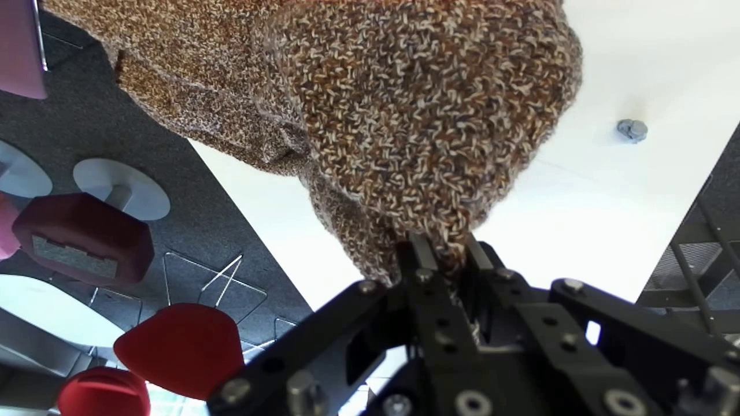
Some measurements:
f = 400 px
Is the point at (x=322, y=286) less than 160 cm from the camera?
Yes

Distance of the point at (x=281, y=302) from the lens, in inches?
About 107.9 in

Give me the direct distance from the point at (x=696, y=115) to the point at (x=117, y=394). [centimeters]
About 396.1 cm

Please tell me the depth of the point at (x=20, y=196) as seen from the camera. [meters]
About 2.042 m

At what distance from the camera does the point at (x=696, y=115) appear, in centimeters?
About 49.2 cm

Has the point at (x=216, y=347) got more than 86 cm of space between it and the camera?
Yes

